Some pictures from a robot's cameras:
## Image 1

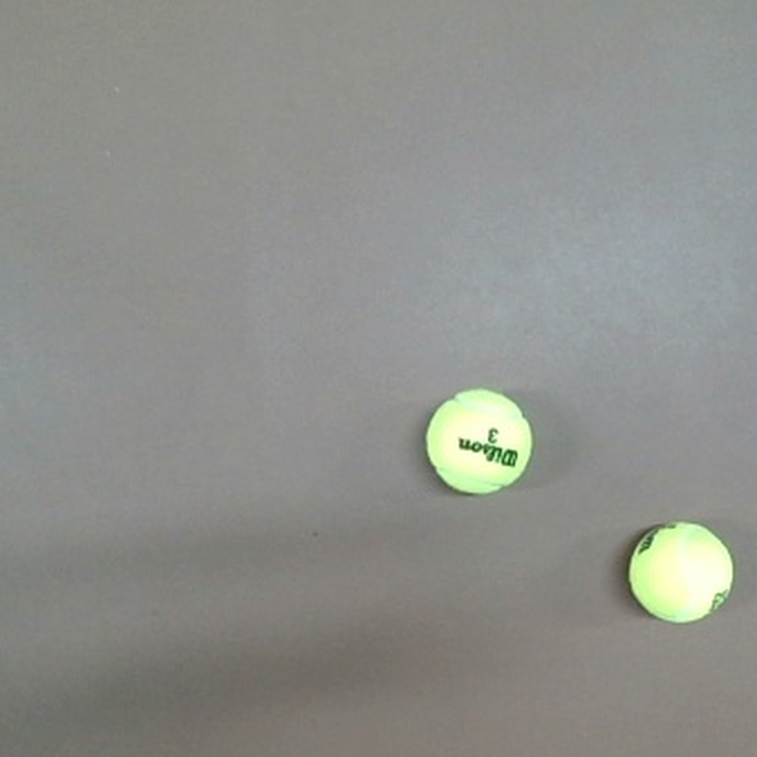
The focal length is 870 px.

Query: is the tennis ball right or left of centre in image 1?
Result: right
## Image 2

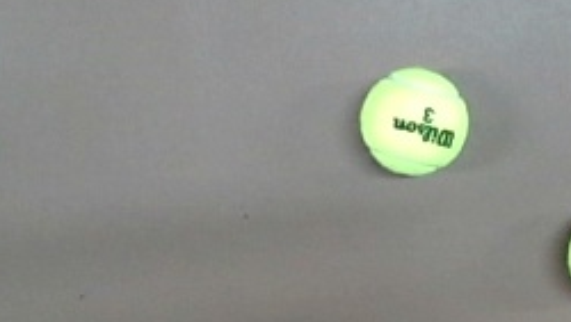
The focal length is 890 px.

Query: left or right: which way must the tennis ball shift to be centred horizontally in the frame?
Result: left
